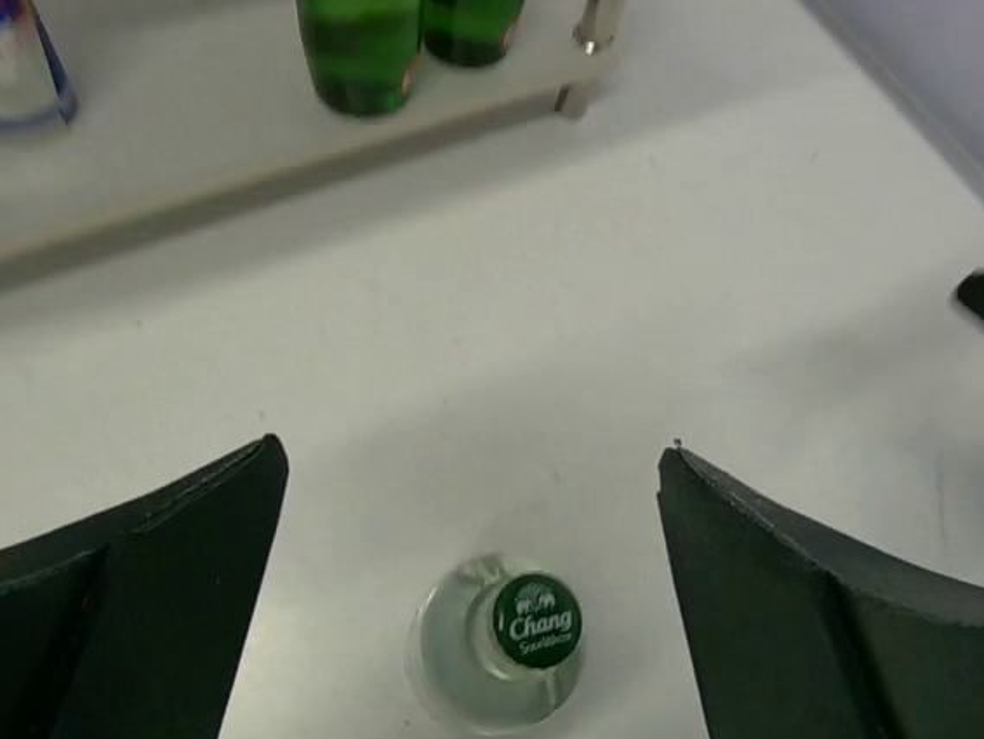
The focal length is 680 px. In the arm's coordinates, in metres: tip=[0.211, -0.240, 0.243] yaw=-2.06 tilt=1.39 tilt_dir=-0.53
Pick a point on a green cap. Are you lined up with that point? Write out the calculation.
Green cap: pixel (536, 614)
Going straight down, the gripper lands at: (396, 626)
Error right in the image ≈ 0.031 m
Error up in the image ≈ -0.021 m
Image right, in the arm's axes = (cos(yaw), sin(yaw)) = (cos(-2.06), sin(-2.06)) = (-0.470, -0.883)
Image up, in the arm's axes = (-sin(yaw), cos(yaw)) = (0.883, -0.470)
Move = error right × image right + error up × image up = 0.031 × (-0.470, -0.883) + (-0.021) × (0.883, -0.470) = (-0.033, -0.018) m
Goal = tip + move = (0.211, -0.240) + (-0.033, -0.018) = (0.178, -0.258) m
Length of the move = √((-0.033)² + (-0.018)²) = 0.038 m
Lined up (within 0.02 m)? 0.038 ≥ 0.02, so no
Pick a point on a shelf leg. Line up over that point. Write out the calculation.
Shelf leg: pixel (597, 26)
Going straight down, the gripper lands at: (396, 626)
Error right in the image ≈ 0.098 m
Error up in the image ≈ 0.375 m
Image right, in the arm's axes = (cos(yaw), sin(yaw)) = (cos(-2.06), sin(-2.06)) = (-0.470, -0.883)
Image up, in the arm's axes = (-sin(yaw), cos(yaw)) = (0.883, -0.470)
Move = error right × image right + error up × image up = 0.098 × (-0.470, -0.883) + 0.375 × (0.883, -0.470) = (0.285, -0.263) m
Goal = tip + move = (0.211, -0.240) + (0.285, -0.263) = (0.496, -0.503) m
Length of the move = √(0.285² + (-0.263)²) = 0.388 m
Lined up to begin with (within 0.02 m)? 0.388 ≥ 0.02, so no
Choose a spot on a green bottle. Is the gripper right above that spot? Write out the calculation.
Green bottle: pixel (357, 2)
Going straight down, the gripper lands at: (396, 626)
Error right in the image ≈ -0.053 m
Error up in the image ≈ 0.271 m
Image right, in the arm's axes = (cos(yaw), sin(yaw)) = (cos(-2.06), sin(-2.06)) = (-0.470, -0.883)
Image up, in the arm's axes = (-sin(yaw), cos(yaw)) = (0.883, -0.470)
Move = error right × image right + error up × image up = -0.053 × (-0.470, -0.883) + 0.271 × (0.883, -0.470) = (0.264, -0.081) m
Goal = tip + move = (0.211, -0.240) + (0.264, -0.081) = (0.475, -0.321) m
Length of the move = √(0.264² + (-0.081)²) = 0.276 m
Lined up (within 0.02 m)? 0.276 ≥ 0.02, so no
